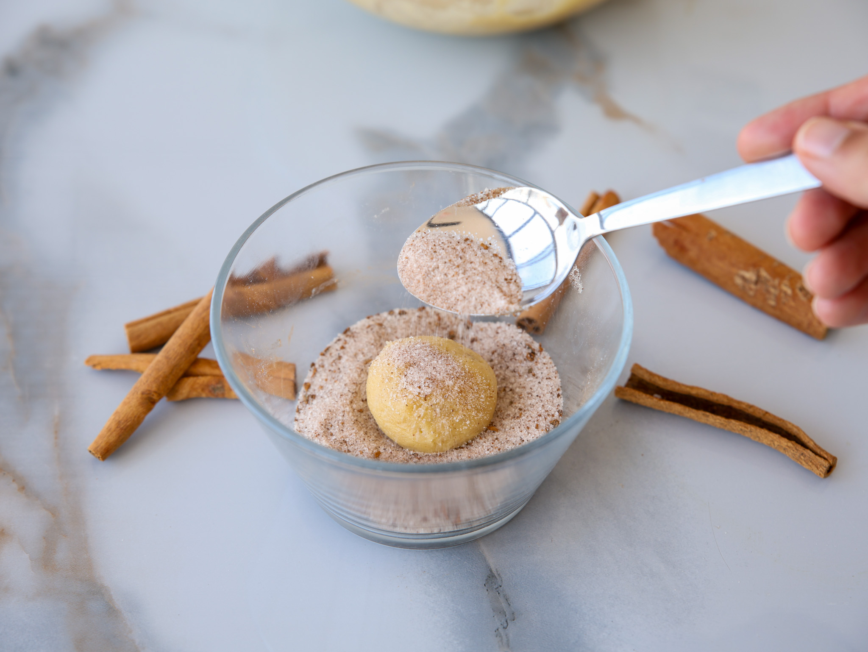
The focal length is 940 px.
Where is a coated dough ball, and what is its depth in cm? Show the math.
Location: (430, 392)
Endpoints: (368, 380), (495, 405)
Size in pixels = sqrt((495 - 368)^2 + (405 - 380)^2) = 129 px
True size: about 3.5 cm
Depth = focal length * true size / size in pixels = 940 * 3.5 / 129 = 25.5 cm
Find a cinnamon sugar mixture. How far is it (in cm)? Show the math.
Location: (365, 341)
Endpoints: (299, 393), (560, 380)
Size in pixels = sqrt((560 - 299)^2 + (393 - 380)^2) = 261 px
True size: about 7.6 cm
Depth = focal length * true size / size in pixels = 940 * 7.6 / 261 = 27.4 cm
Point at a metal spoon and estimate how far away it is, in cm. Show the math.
Location: (567, 230)
Endpoints: (421, 230), (810, 174)
Size in pixels = sqrt((810 - 421)^2 + (230 - 174)^2) = 393 px
True size: about 11.0 cm
Depth = focal length * true size / size in pixels = 940 * 11.0 / 393 = 26.3 cm
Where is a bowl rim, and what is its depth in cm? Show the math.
Location: (401, 466)
Endpoints: (210, 324), (627, 352)
Size in pixels = sqrt((627 - 210)^2 + (352 - 324)^2) = 418 px
True size: about 10.1 cm
Depth = focal length * true size / size in pixels = 940 * 10.1 / 418 = 22.7 cm
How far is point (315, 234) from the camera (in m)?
0.288
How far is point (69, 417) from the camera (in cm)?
27.9
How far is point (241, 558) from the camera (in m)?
0.250
